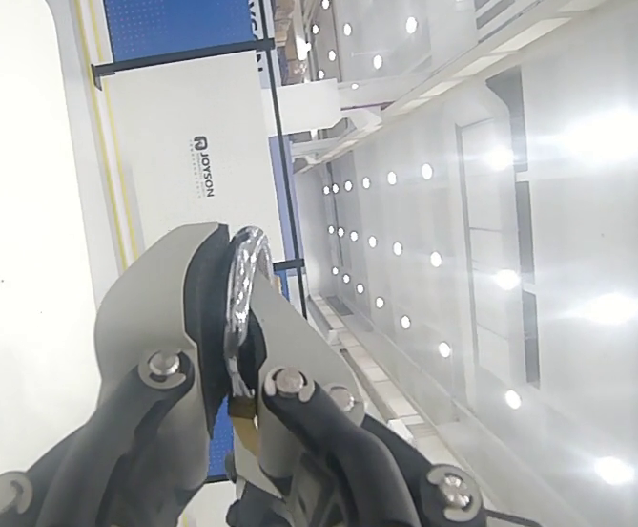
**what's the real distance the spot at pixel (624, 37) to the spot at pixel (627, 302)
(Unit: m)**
My estimate is 2.162 m.

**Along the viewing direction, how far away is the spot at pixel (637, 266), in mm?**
That's 4094 mm.

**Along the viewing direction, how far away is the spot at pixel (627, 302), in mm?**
4209 mm from the camera.

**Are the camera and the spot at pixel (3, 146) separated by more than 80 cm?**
no

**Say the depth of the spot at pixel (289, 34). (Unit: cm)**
740.2 cm.

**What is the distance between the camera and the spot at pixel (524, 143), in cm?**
I'd estimate 510.9 cm.

